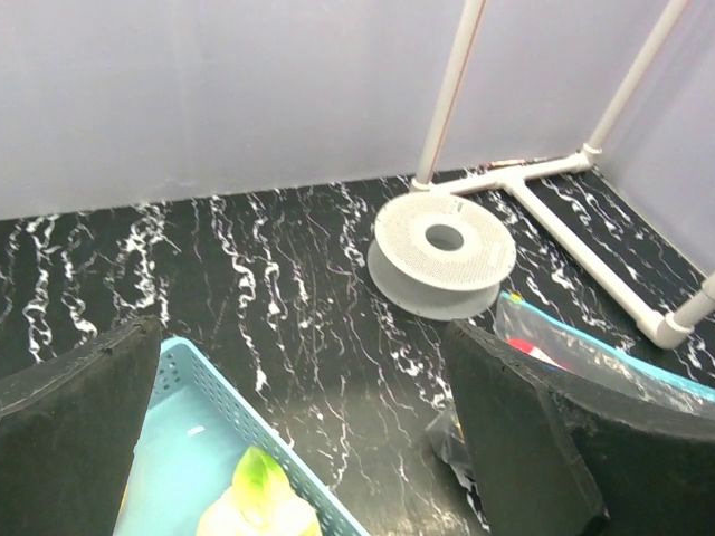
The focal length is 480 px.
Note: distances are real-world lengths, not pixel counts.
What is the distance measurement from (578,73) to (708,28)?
17.9 cm

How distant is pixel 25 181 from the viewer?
0.66 metres

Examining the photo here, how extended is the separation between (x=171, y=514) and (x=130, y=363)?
419 millimetres

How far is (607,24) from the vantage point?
83.4 centimetres

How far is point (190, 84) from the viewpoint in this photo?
65.0 centimetres

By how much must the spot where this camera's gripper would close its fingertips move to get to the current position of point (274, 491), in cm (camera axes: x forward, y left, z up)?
(26.2, 5.5, -17.5)

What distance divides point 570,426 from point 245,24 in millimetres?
666

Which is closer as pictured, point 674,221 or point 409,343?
point 409,343

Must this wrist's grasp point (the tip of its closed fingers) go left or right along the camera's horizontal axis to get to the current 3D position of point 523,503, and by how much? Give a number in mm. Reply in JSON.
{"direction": "right", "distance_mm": 51}

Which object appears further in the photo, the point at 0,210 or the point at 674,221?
the point at 674,221

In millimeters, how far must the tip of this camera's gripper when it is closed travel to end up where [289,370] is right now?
461

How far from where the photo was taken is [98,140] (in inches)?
25.88

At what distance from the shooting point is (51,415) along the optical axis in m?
0.08

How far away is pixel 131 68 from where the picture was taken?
23.94 inches

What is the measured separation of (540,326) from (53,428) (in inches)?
24.50

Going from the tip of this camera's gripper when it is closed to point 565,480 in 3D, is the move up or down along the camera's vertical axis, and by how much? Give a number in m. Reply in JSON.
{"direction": "down", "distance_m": 0.017}

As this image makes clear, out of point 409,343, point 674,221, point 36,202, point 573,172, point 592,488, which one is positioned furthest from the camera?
point 573,172

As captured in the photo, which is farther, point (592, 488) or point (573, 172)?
point (573, 172)

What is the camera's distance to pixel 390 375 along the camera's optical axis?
607 millimetres

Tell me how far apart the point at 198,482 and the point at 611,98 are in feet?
3.19

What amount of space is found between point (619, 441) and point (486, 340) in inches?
2.17

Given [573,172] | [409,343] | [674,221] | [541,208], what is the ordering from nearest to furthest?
1. [409,343]
2. [541,208]
3. [674,221]
4. [573,172]

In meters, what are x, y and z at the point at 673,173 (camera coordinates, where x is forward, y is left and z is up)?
(0.889, -0.541, 0.163)

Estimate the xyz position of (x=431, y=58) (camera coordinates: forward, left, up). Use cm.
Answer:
(76.1, -11.2, 32.3)

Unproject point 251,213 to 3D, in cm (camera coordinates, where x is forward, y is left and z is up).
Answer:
(77.3, 17.3, 8.8)

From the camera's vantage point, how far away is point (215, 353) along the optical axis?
1.935 feet

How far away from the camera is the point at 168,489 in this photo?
469 millimetres
